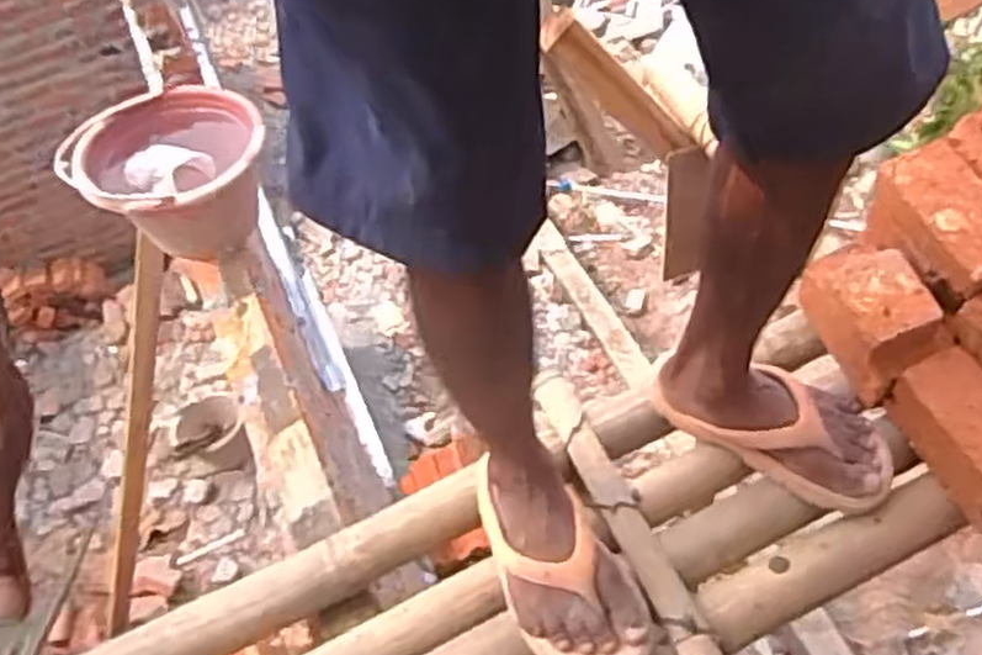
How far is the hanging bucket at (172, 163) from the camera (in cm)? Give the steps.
Edge pixels: (54, 170), (259, 170)
True size ≈ 29.1 cm
Apparent size = 259 − 54 = 205 px
Focal length ≈ 890 px
Depth = focal length × true size ÷ apparent size = 890 × 29.1 ÷ 205 = 126.3 cm
